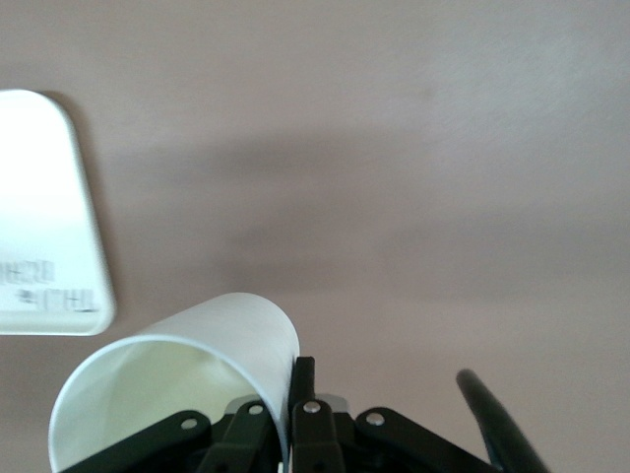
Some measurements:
The tray near x=39, y=216 has a depth from the camera of 0.335 meters.
distance from pixel x=179, y=90 to the tray near x=39, y=216 is roughly 0.175 meters
From the viewpoint of this photo, pixel x=404, y=79 is 0.267 meters away.
Of pixel x=362, y=66 and pixel x=53, y=207, the one farther from the camera is pixel x=53, y=207.
Pixel x=38, y=210 is more remote from the camera than pixel x=459, y=176 by 0.054 meters.
